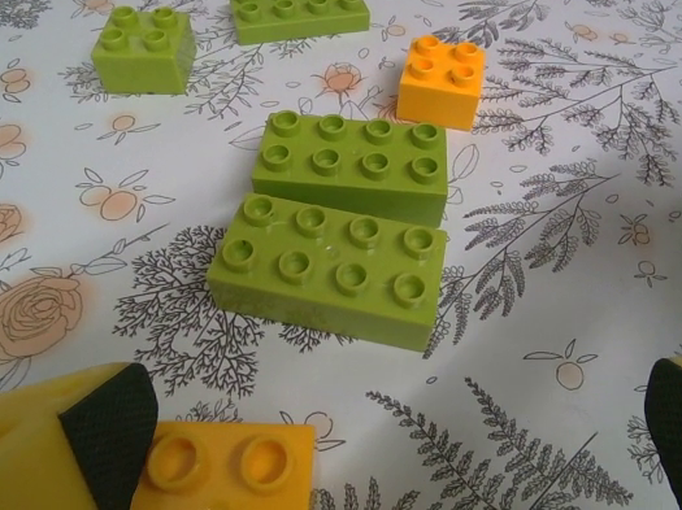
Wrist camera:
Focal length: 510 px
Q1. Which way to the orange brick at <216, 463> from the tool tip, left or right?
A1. Left for the orange brick at <216, 463>.

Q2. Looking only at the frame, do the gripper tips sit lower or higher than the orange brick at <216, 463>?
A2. The gripper tips are higher in the frame.

